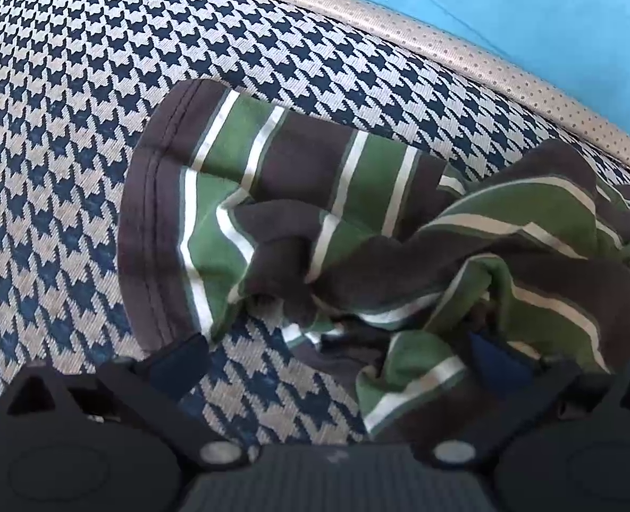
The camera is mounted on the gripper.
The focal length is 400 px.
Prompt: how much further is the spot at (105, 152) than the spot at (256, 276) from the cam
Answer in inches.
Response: 1.7

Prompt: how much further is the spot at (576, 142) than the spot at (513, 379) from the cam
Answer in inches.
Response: 6.7

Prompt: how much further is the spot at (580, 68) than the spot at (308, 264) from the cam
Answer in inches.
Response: 3.7

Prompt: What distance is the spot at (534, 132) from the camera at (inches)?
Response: 10.1

